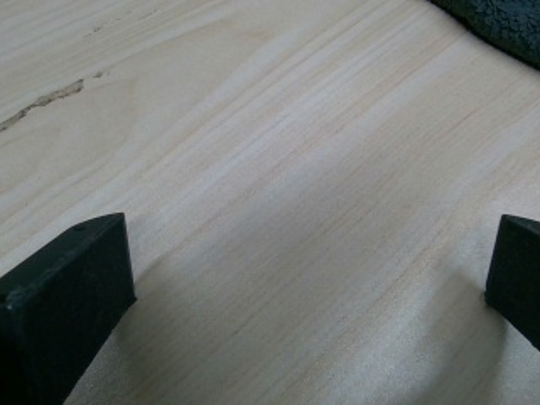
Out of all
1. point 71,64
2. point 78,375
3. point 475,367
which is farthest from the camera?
point 71,64

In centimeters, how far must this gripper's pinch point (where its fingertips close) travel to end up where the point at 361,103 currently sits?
4.9

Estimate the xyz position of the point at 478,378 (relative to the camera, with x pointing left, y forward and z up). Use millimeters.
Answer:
(-52, 89, -44)

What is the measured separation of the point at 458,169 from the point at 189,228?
8.5 cm

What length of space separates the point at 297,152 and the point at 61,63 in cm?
9.6

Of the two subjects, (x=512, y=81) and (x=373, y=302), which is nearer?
(x=373, y=302)

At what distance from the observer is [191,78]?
13.3 cm

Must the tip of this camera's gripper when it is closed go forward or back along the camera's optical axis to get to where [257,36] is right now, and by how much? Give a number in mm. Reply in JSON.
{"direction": "forward", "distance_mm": 29}

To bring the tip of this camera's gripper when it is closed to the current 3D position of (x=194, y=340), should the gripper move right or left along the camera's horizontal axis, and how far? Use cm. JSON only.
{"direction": "left", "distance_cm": 3.1}

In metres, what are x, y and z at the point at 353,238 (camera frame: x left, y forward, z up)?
(-0.024, 0.105, -0.010)

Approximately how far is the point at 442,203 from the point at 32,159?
130 mm

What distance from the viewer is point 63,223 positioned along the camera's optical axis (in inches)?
4.28

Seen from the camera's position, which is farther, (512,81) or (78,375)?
(512,81)

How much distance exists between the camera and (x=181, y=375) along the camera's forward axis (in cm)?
9.1

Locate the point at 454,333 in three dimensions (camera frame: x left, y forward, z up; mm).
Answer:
(-48, 94, -34)

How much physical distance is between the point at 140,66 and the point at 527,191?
0.14 meters

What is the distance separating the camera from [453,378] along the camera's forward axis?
0.292ft

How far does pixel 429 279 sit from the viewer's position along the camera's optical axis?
10.0 cm

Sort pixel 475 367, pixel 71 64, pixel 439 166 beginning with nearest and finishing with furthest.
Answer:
pixel 475 367, pixel 439 166, pixel 71 64

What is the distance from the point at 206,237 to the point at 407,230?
5.9cm

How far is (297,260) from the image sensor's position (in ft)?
0.34

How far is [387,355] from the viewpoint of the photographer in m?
0.09

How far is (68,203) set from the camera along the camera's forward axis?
0.11 m

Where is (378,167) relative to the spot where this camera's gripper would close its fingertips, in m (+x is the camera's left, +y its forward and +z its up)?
(-0.023, 0.002, 0.019)

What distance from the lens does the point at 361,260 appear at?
4.04 inches

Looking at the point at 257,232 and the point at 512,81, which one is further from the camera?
the point at 512,81

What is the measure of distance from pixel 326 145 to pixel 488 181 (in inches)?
2.04
